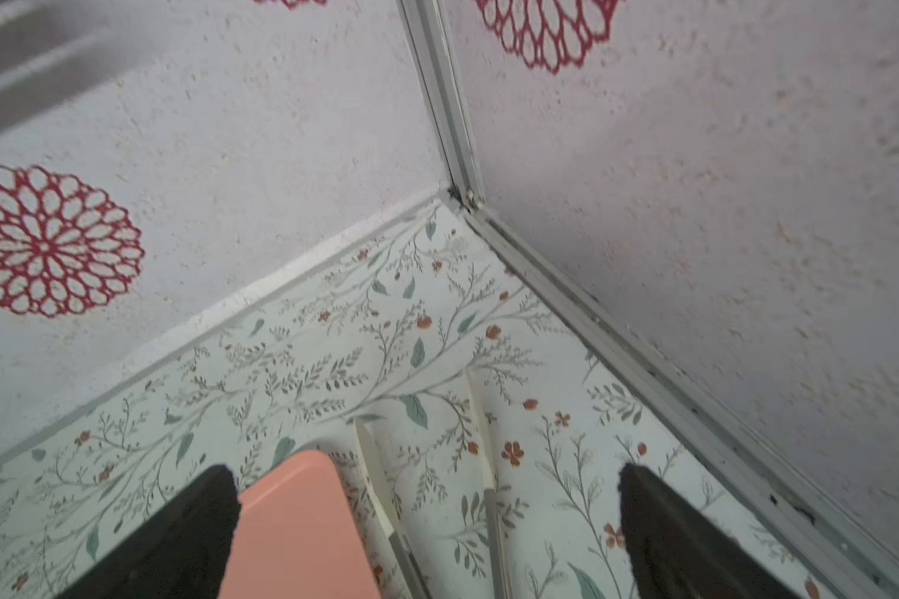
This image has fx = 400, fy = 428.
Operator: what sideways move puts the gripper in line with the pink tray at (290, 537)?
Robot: Left by 10.7 cm.
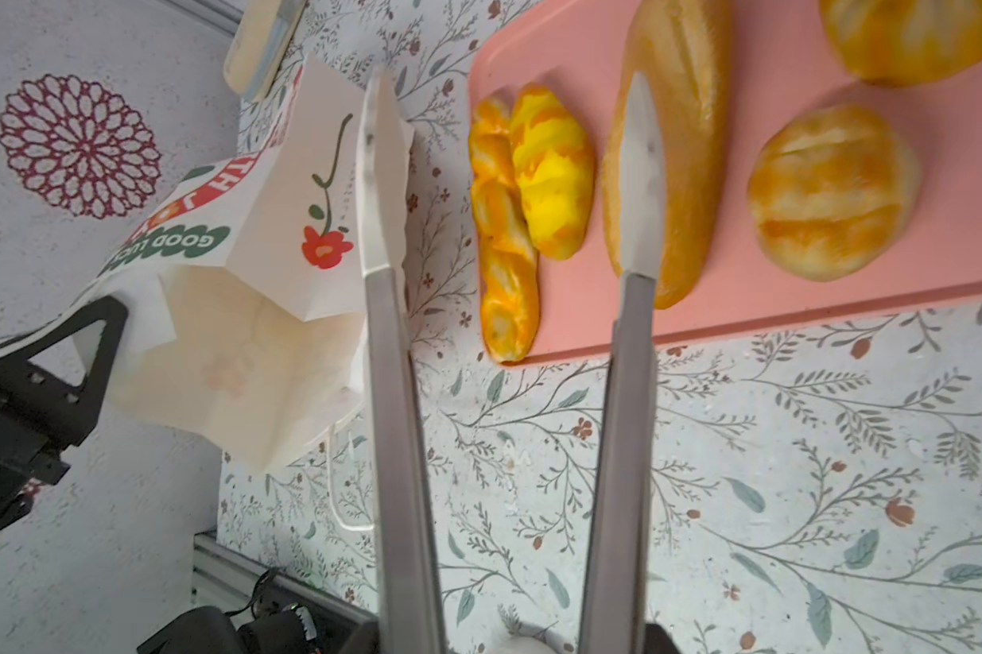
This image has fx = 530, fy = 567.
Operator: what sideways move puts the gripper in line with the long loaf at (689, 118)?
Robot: Right by 10.3 cm.
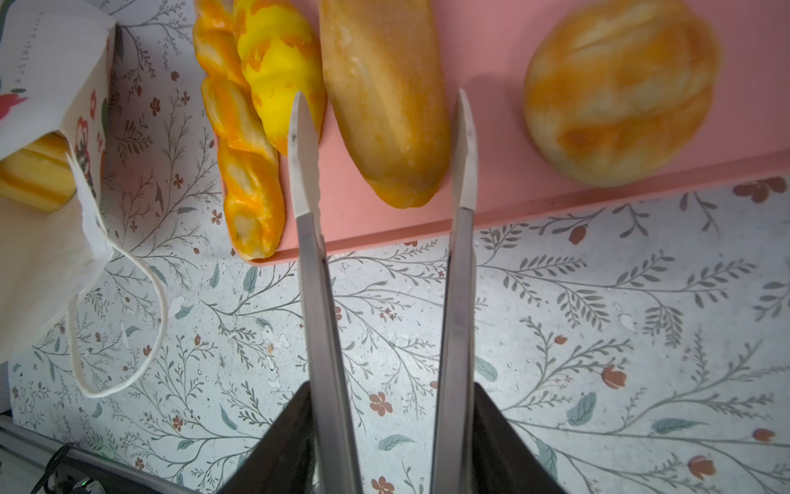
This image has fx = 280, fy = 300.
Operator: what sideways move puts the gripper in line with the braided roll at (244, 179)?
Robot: Left by 11.0 cm.
